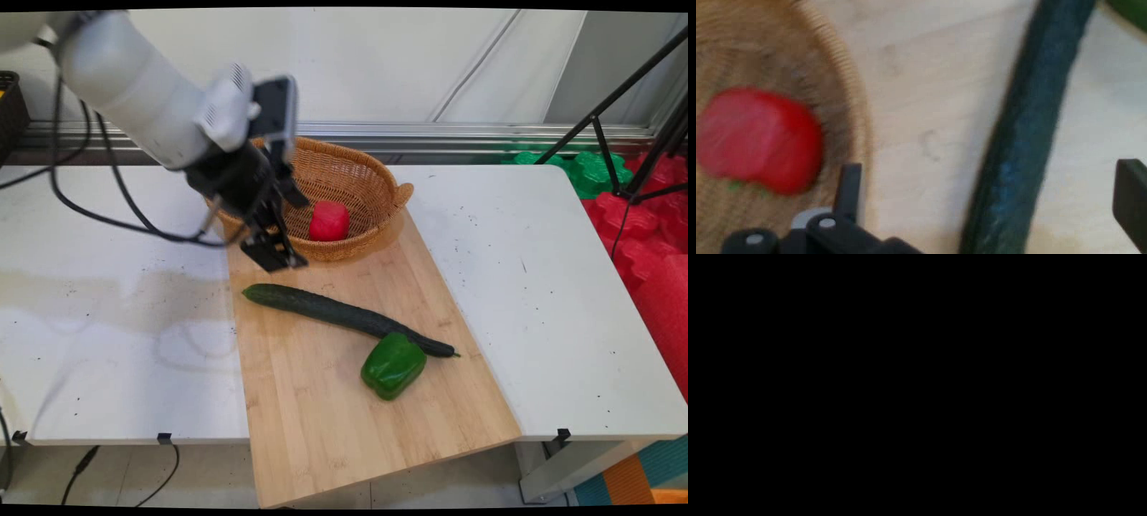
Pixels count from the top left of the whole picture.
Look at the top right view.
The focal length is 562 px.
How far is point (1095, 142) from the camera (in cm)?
36.1
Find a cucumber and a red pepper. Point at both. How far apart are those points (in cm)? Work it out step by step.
Cucumber: pixel (1039, 101), depth ≈ 34.5 cm
Red pepper: pixel (760, 138), depth ≈ 33.9 cm
Difference in the image plane ≈ 17.0 cm
Depth difference = 34.5 − 33.9 = 0.6 cm
Distance = √(difference in the image plane² + depth difference²) = √(17.0² + 0.6²) = 17.0 cm
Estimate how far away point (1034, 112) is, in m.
0.344
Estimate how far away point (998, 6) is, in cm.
39.1
